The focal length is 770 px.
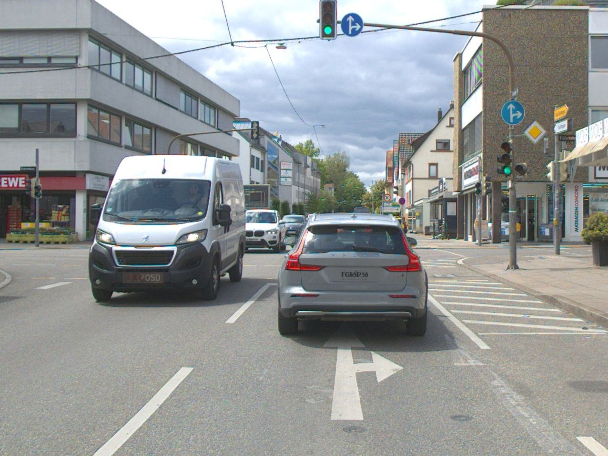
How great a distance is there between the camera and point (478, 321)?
10816 millimetres

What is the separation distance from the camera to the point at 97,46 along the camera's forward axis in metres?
44.4

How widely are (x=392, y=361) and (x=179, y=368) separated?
217 cm

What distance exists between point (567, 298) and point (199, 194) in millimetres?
6927

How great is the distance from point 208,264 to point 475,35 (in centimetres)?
1008

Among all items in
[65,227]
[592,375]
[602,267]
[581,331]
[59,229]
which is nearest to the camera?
[592,375]

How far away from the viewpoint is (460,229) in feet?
164

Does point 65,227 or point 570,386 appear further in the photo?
point 65,227

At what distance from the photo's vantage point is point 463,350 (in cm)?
864

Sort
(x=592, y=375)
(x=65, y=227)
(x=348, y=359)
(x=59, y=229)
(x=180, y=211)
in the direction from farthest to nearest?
(x=65, y=227), (x=59, y=229), (x=180, y=211), (x=348, y=359), (x=592, y=375)

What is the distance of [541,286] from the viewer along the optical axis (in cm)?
1516

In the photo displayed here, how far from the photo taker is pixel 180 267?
1301cm

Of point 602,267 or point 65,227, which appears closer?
point 602,267

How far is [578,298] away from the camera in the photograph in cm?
1250

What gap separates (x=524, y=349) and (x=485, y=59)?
29784 mm

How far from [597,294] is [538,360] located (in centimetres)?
542

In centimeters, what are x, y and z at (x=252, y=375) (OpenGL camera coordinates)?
(-49, -135, -747)

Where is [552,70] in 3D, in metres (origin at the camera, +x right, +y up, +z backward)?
(11.91, 7.20, -36.09)

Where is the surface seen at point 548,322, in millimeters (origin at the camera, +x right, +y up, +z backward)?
(3457, -1281, -10706)

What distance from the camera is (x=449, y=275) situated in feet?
61.8

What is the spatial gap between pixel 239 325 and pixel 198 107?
177 feet

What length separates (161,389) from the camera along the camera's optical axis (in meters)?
6.74
